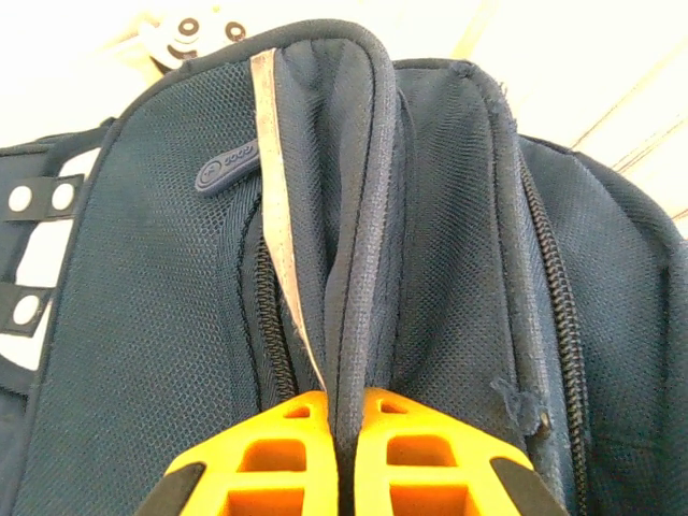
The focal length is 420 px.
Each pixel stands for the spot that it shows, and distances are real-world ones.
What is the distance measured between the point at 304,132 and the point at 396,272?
4.3cm

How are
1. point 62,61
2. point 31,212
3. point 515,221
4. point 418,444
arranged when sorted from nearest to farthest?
point 418,444, point 515,221, point 31,212, point 62,61

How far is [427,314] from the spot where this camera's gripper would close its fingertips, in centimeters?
3.1

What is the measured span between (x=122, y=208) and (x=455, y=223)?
9.8 cm

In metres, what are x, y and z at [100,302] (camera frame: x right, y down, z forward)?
(-0.071, 0.014, 0.123)

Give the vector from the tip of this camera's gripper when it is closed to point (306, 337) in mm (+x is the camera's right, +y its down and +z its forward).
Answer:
(-8, -16, 1)

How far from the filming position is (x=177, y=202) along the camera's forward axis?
0.119 metres

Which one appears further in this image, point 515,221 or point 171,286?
point 171,286

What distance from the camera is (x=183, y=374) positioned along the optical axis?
11.0 cm

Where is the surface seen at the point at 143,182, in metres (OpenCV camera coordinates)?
(-0.059, -0.022, 0.125)

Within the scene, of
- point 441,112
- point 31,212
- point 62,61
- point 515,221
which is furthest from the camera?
point 62,61

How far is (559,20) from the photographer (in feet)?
1.795

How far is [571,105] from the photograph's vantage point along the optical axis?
603mm

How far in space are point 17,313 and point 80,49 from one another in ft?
1.014

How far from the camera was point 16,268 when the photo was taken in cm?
33.2

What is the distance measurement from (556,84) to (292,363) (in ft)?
2.129

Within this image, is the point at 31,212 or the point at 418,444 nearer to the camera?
the point at 418,444

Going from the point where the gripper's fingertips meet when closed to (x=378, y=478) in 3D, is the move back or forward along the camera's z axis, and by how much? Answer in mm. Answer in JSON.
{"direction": "back", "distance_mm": 36}

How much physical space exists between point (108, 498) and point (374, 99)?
121mm

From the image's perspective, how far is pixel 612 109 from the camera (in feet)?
1.884

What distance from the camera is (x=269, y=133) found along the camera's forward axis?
0.105 m

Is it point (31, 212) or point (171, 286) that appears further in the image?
point (31, 212)

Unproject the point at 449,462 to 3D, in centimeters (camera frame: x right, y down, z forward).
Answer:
(1.7, 3.2, 6.5)

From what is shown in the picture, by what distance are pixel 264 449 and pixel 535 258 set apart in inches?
3.06

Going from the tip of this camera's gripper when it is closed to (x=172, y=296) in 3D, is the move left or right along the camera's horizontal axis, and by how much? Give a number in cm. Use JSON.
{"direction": "left", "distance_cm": 4.7}

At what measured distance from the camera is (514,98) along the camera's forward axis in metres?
0.643

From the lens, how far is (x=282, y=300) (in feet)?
0.338
